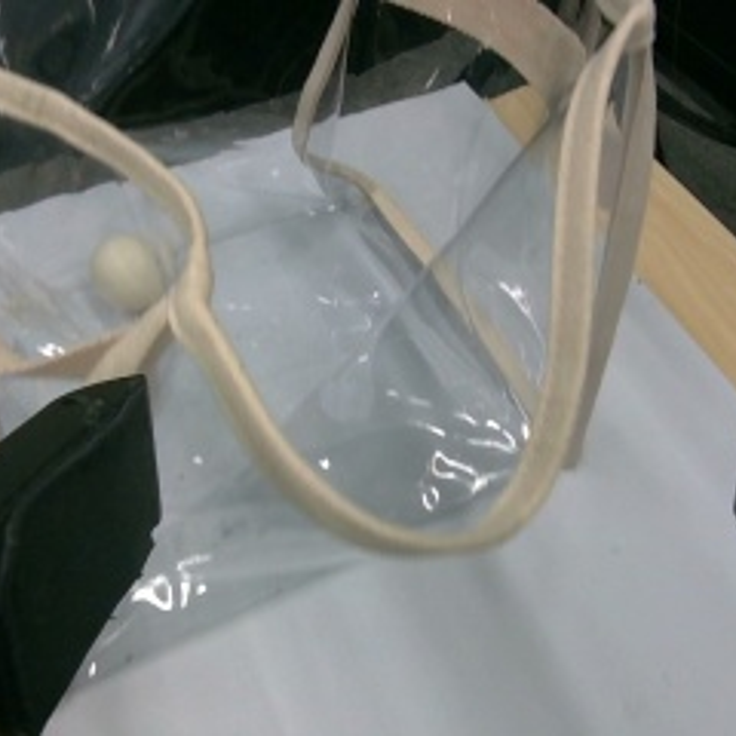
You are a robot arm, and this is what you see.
[request] How wide should I open the fingers to get around the cream-white ball? A rough figure will do. Answer in a sentence.
[reply] The estimated width of the cream-white ball is 4 cm.
[request] Checking: how far is the bag at column 335, row 249 from the cream-white ball at column 127, row 280? A rough figure will do. Answer in a sentence.
[reply] The Euclidean distance from the bag at column 335, row 249 to the cream-white ball at column 127, row 280 measures 12 cm.
[request] Estimate the distance between the camera and the bag. A rough figure will do. Answer in a sentence.
[reply] The bag appears at a camera distance of 39 cm.
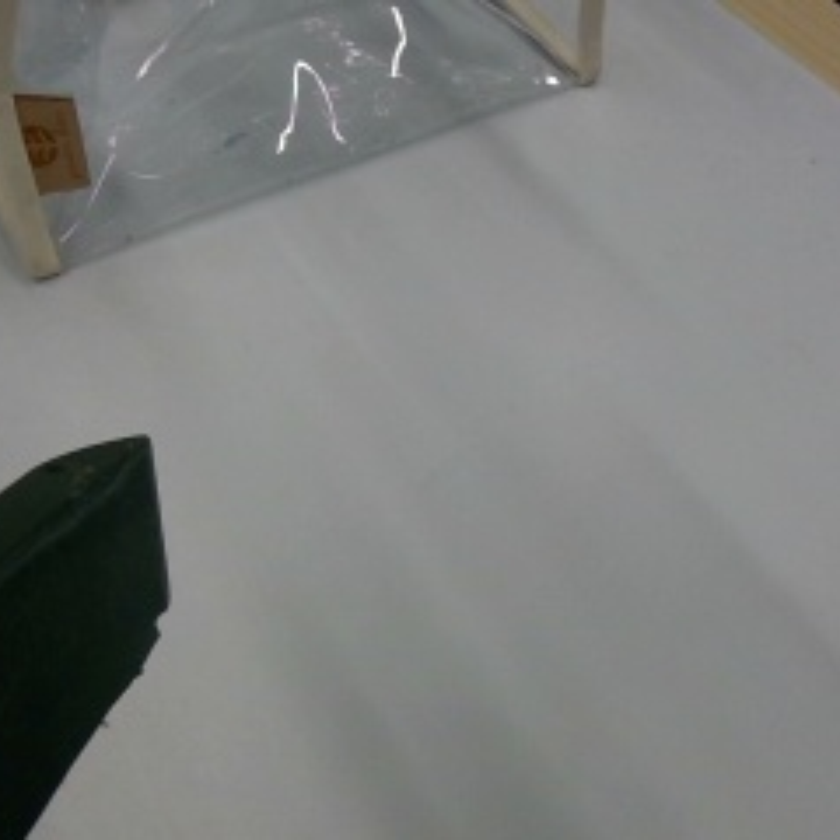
[request] Checking: how far is the bag at column 134, row 113 from the small brown label at column 47, row 113? A rough figure will do. Answer in a sentence.
[reply] The Euclidean distance from the bag at column 134, row 113 to the small brown label at column 47, row 113 measures 8 cm.
[request] Estimate the distance between the camera and the small brown label. A rough figure will do. Answer in a sentence.
[reply] The small brown label appears at a camera distance of 24 cm.
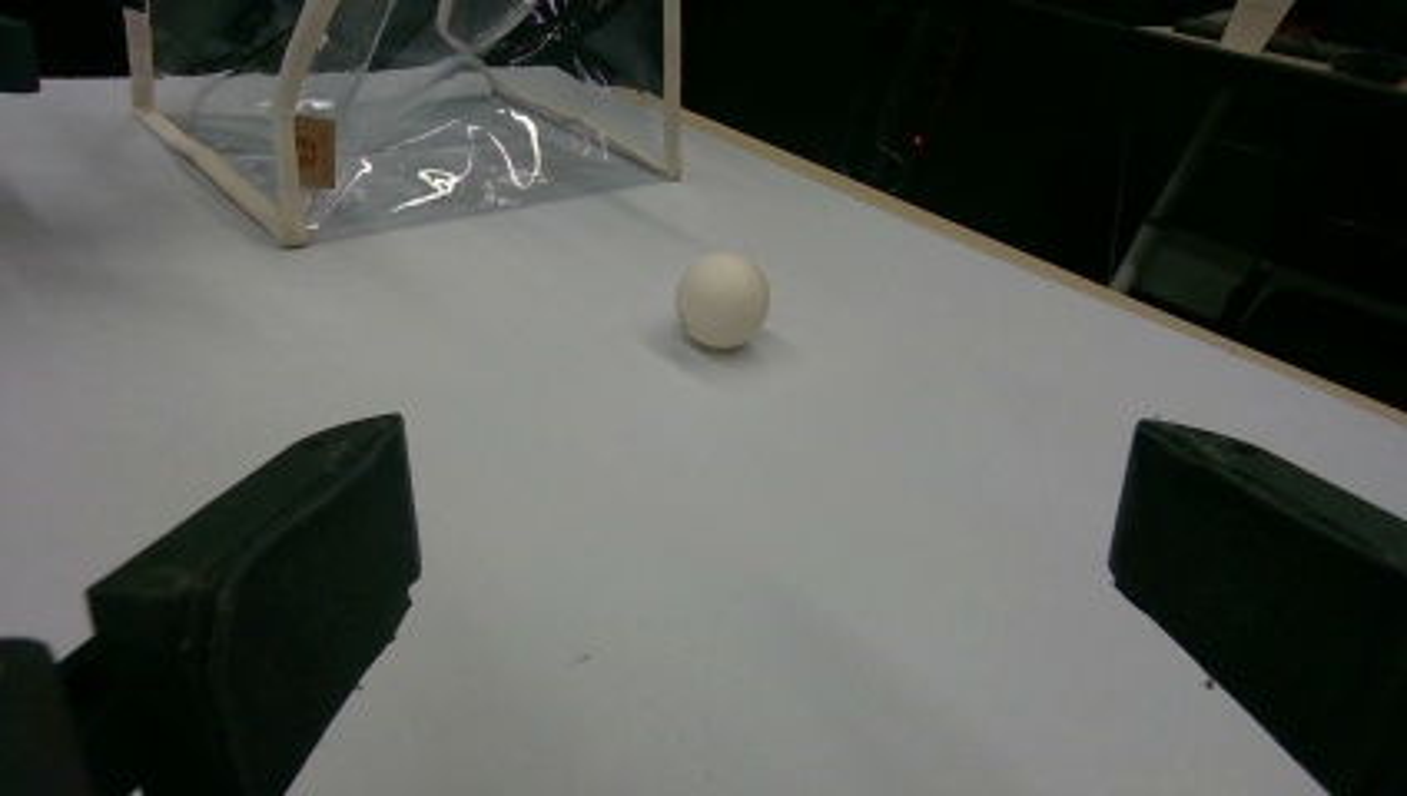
[request] Checking: how far is the small brown label at column 313, row 131 from the cream-white ball at column 725, row 293? A rough figure will do. Answer in a sentence.
[reply] The Euclidean distance from the small brown label at column 313, row 131 to the cream-white ball at column 725, row 293 measures 21 cm.
[request] Estimate the distance between the camera and the cream-white ball. A rough figure will do. Answer in a sentence.
[reply] The cream-white ball appears at a camera distance of 29 cm.
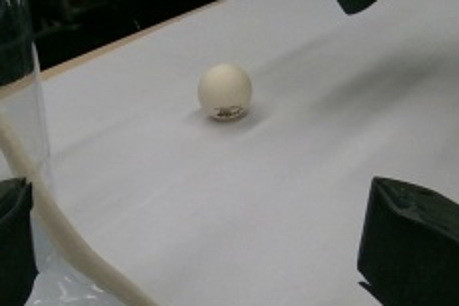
[request] Estimate the distance between the camera and the ball. A rough figure will do. Answer in a sentence.
[reply] The ball appears at a camera distance of 31 cm.
